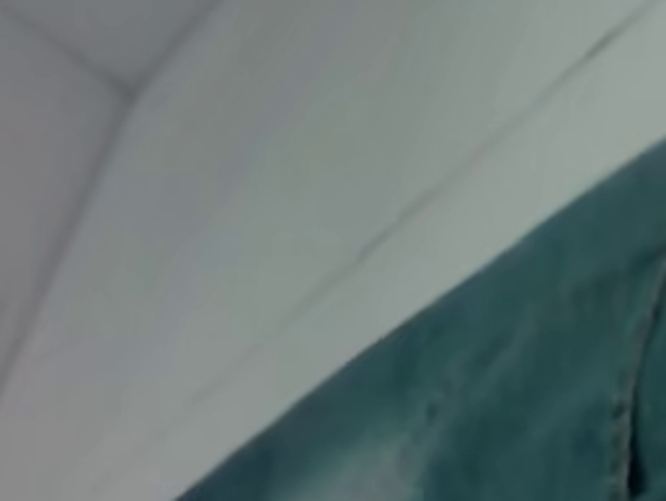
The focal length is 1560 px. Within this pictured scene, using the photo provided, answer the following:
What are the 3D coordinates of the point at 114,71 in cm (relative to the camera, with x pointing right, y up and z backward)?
(-18.6, 15.5, -139.0)

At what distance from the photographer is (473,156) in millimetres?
590

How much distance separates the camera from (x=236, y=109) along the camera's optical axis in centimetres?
103.0

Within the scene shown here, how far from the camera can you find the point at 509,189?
1.759ft

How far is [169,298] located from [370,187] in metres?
0.250

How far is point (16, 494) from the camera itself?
95.1 centimetres

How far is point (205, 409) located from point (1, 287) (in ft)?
1.842

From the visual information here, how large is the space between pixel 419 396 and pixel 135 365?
0.436 metres

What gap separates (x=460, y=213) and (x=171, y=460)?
21.6 centimetres

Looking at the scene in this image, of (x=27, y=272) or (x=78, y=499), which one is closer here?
(x=78, y=499)

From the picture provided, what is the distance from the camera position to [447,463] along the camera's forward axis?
41.4 centimetres

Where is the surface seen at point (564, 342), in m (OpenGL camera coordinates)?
(0.058, -0.023, -0.389)

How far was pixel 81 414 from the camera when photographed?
922mm

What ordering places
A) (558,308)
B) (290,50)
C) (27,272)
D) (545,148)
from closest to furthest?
1. (558,308)
2. (545,148)
3. (290,50)
4. (27,272)

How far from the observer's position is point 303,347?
0.640m

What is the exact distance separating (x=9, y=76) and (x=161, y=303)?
19.28 inches

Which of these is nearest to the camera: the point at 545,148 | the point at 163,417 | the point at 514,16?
the point at 545,148

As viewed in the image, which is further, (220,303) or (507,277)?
(220,303)

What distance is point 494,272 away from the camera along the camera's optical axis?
44.6 centimetres

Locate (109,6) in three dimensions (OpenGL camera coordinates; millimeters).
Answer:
(-183, 203, -1342)

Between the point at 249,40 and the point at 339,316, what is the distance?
0.543m

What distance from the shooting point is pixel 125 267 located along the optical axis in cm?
105.4

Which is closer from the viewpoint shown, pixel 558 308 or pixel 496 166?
pixel 558 308
